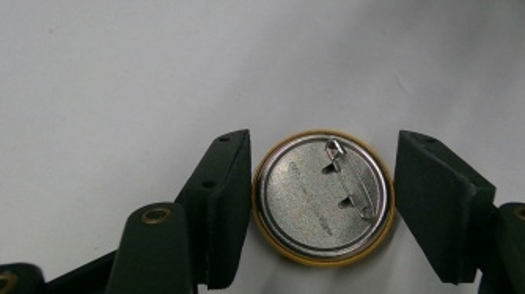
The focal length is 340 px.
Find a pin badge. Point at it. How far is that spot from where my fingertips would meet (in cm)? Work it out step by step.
Where the fingertips would meet: pixel (332, 161), depth ≈ 11.2 cm
Pin badge: pixel (324, 197), depth ≈ 10.5 cm
Ahead = object depth − fingertip depth = 10.5 − 11.2 = -0.7 cm
Right of the fingertips ≈ -0.3 cm
Down from the fingertips ≈ 1.1 cm
Total distance = √(ahead² + right² + down²) = √((-0.7)² + (-0.3)² + 1.1²) = 1.3 cm
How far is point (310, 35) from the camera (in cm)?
14.3
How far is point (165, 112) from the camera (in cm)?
12.3
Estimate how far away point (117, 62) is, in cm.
13.3
